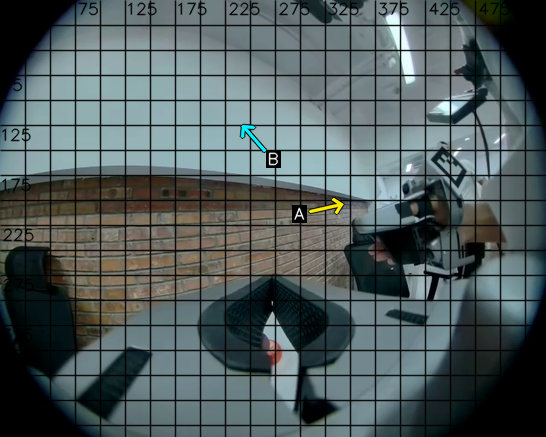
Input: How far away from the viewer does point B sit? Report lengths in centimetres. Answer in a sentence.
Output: The picture puts point B at a depth of 60.1cm.
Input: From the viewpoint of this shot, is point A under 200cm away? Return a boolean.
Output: True
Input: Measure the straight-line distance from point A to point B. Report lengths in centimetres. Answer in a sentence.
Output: The real-world distance between point A and point B is approximately 141.4cm.
